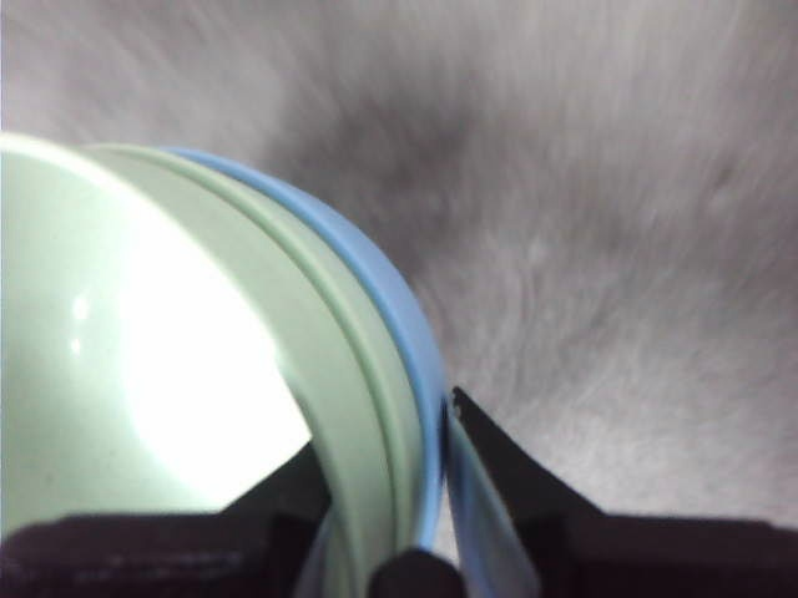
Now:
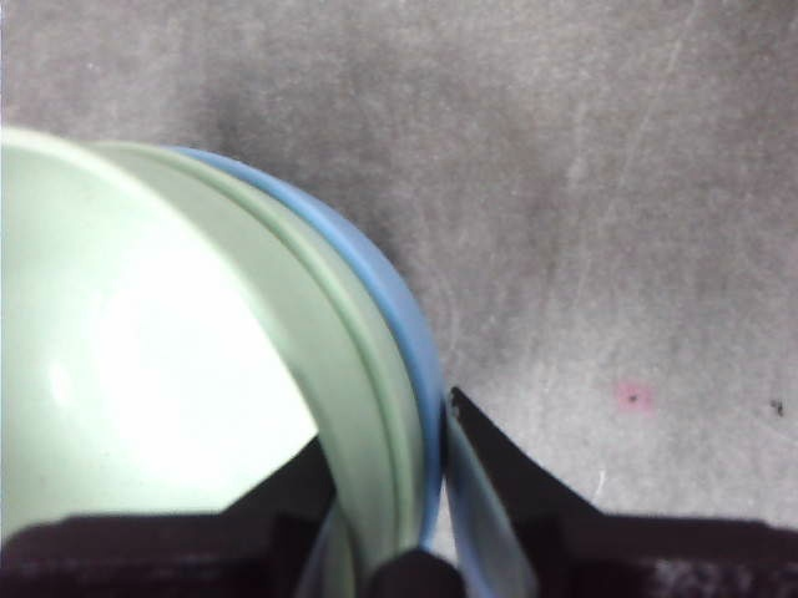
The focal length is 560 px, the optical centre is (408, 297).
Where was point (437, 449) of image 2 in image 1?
moved
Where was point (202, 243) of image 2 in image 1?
moved
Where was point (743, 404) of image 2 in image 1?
out of view
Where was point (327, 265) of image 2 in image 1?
moved
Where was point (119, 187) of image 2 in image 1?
moved
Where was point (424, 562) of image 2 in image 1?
on the gripper
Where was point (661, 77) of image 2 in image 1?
out of view
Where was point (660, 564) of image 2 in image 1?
on the gripper
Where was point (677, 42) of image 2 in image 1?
out of view
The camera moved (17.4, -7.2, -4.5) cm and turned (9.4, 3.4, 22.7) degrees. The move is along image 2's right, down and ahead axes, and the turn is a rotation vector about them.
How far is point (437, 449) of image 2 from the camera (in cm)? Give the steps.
Match in image 1: it moved, so can't triangulate
Estimated depth ≈ 11.6 cm
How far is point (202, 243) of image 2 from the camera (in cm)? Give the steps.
Match in image 1: it moved, so can't triangulate
Estimated depth ≈ 8.3 cm
